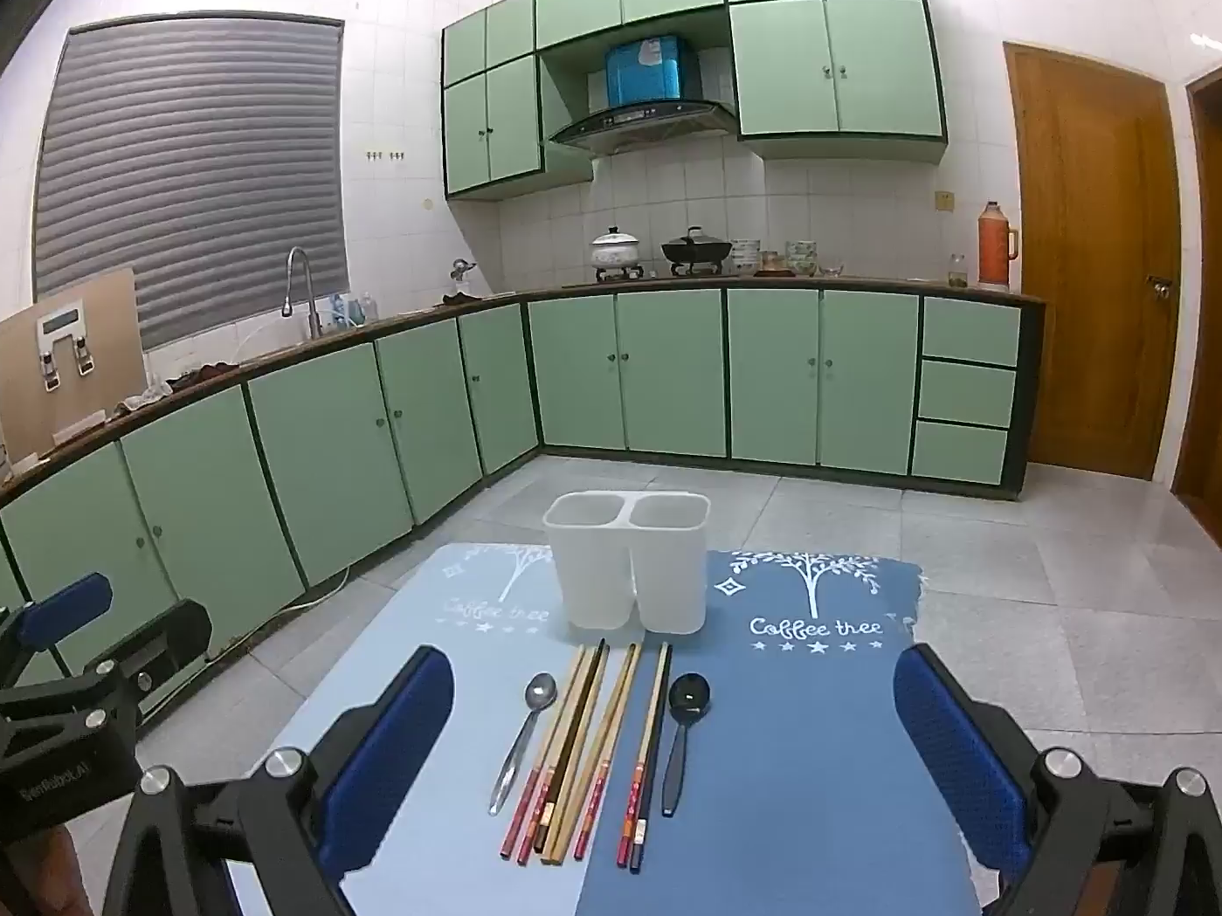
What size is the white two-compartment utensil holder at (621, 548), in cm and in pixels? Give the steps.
True size ≈ 14.3 cm
Edges: (553, 557), (704, 564)
Size in pixels = sqrt((704 - 553)^2 + (564 - 557)^2) = 151 px
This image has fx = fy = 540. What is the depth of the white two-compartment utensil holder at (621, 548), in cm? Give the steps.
Depth = focal length * true size / size in pixels = 540 * 14.3 / 151 = 51.1 cm
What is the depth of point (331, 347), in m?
1.375
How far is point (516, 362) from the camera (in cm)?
228.3
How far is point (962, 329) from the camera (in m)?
1.623
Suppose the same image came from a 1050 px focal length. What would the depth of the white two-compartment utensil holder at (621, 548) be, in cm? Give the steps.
Depth = focal length * true size / size in pixels = 1050 * 14.3 / 151 = 99.4 cm
